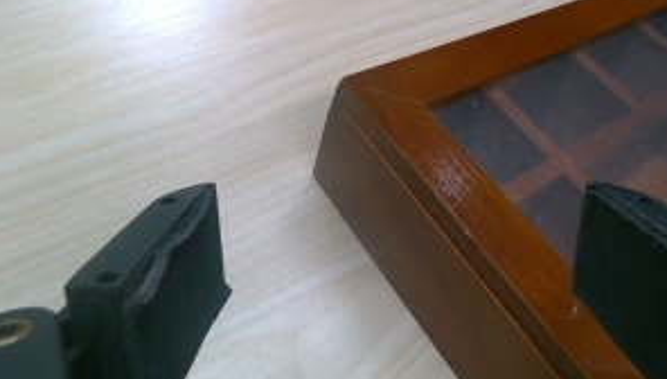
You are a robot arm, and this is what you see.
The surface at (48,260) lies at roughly 7 inches from the camera.
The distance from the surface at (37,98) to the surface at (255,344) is 6 inches.
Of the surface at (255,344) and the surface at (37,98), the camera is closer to the surface at (255,344).
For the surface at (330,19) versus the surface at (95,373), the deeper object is the surface at (330,19).
